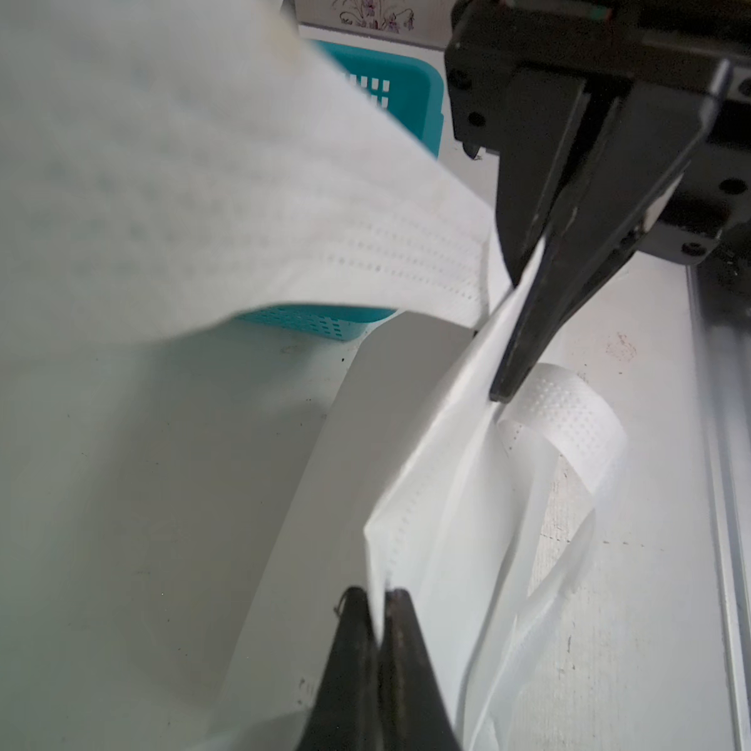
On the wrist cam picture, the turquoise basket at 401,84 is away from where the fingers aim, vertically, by 13.4 cm up.
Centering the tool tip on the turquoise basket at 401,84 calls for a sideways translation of 1.7 cm to the right.
